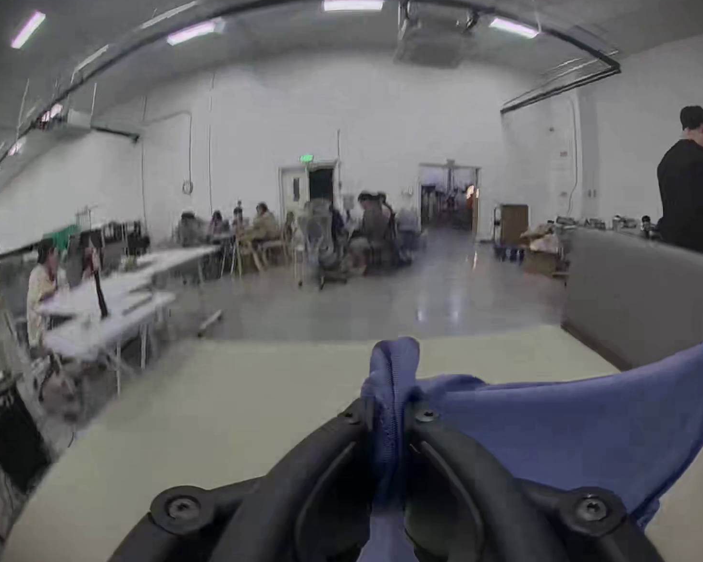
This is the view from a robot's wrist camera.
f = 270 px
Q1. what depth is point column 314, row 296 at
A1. ~348 centimeters.

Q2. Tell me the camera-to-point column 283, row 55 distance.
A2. ~546 centimeters.

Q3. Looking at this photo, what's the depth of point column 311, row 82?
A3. ~574 centimeters.

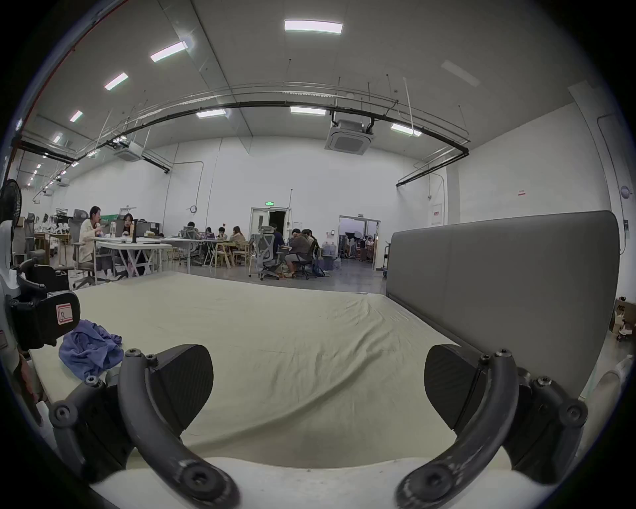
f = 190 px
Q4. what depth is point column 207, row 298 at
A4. ~95 centimeters.

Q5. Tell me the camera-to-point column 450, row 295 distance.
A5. ~70 centimeters.

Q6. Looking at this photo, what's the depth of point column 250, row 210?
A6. ~702 centimeters.

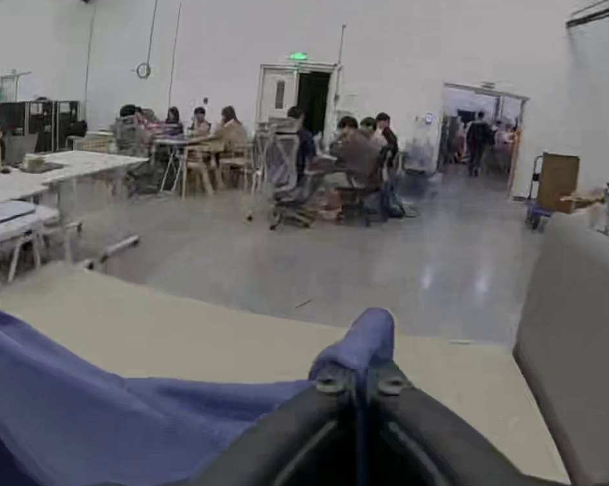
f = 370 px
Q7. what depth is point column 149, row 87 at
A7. ~702 centimeters.

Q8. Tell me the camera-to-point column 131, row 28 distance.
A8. ~666 centimeters.

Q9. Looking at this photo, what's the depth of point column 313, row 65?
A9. ~636 centimeters.

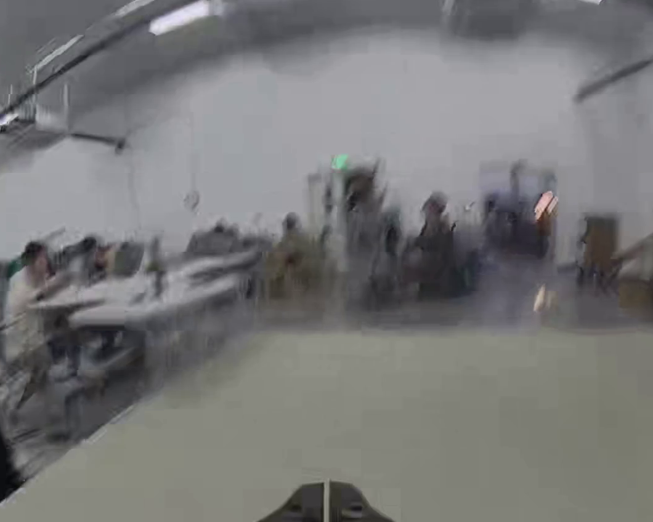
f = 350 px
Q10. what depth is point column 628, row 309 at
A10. ~350 centimeters.

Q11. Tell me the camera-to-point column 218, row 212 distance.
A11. ~764 centimeters.

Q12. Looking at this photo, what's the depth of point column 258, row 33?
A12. ~632 centimeters.

